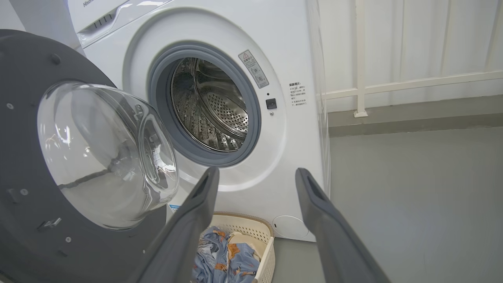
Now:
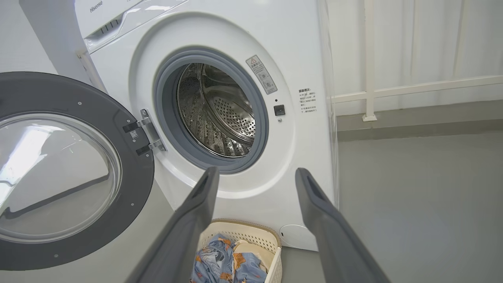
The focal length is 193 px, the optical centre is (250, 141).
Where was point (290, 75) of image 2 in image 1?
[281, 70]
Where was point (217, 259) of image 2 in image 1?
[212, 251]
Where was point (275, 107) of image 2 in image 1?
[267, 100]
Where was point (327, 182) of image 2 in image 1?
[318, 175]
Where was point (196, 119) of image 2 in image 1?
[190, 115]
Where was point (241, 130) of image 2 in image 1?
[235, 125]
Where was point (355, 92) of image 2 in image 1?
[347, 89]
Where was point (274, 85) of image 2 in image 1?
[266, 79]
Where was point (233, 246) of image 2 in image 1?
[228, 237]
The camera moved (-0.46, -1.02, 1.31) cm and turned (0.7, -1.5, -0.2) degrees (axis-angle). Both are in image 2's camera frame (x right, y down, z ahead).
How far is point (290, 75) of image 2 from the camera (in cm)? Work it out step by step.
Match in image 1: (281, 70)
Lens distortion: small
Corrected for the turn = (281, 70) rotated by (-0.7, 1.5, 0.2) degrees = (286, 72)
Disparity in x = 286 - 290 = -4 px, too small to triangulate
Depth by eye ≈ 35.0 cm
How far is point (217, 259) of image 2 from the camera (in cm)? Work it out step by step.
Match in image 1: (212, 251)
Lens distortion: small
Corrected for the turn = (212, 251) rotated by (-0.7, 1.5, 0.2) degrees = (217, 253)
Disparity in y = 253 - 259 = -6 px, too small to triangulate
Depth by eye ≈ 56.9 cm
